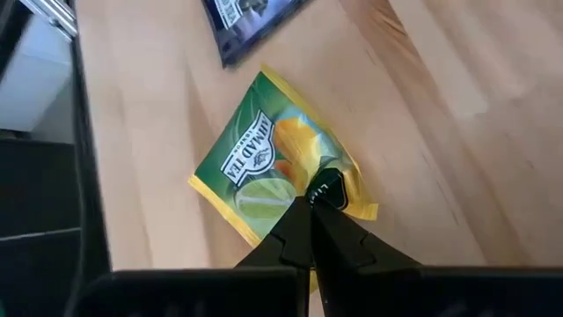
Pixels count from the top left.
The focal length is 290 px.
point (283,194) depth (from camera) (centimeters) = 13
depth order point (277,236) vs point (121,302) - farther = point (277,236)
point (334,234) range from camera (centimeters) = 7
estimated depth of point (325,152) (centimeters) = 12
